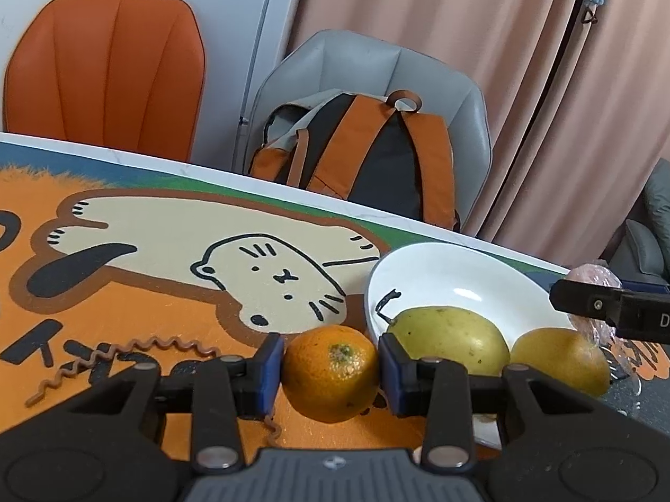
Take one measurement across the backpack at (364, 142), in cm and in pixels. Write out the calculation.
Physical span ~ 34.2 cm
Opposite edges: (269, 117), (452, 166)
Apparent span = sqrt((452 - 269)**2 + (166 - 117)**2) = 189 px
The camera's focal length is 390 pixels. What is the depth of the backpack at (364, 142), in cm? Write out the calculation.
Distance = focal length * physical span / apparent span = 390 * 34.2 / 189 = 70.6 cm
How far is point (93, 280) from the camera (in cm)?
24.9
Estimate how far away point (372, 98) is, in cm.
70.6
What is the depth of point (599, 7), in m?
1.052
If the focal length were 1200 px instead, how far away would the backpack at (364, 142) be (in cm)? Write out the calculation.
Distance = focal length * physical span / apparent span = 1200 * 34.2 / 189 = 217.1 cm
